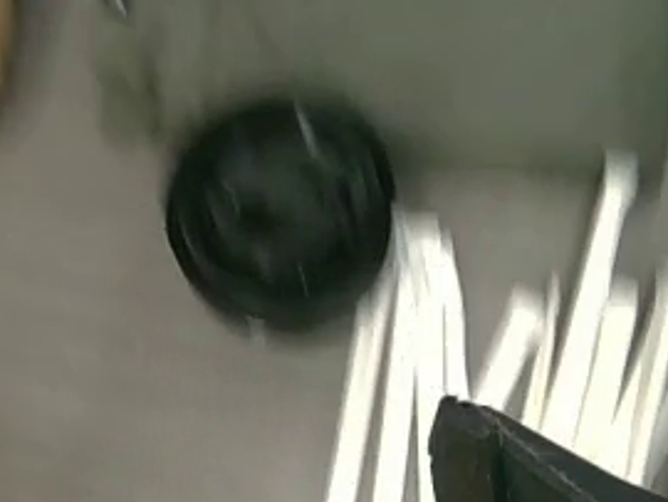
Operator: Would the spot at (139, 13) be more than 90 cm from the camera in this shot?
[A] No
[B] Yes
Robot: A
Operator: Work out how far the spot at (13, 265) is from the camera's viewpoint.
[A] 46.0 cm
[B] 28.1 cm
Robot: A
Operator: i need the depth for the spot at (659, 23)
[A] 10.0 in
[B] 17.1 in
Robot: B
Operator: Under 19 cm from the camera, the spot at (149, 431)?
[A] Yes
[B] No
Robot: B
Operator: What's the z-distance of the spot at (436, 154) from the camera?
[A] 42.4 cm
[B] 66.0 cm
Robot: A
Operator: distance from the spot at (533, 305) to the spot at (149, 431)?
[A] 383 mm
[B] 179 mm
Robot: B
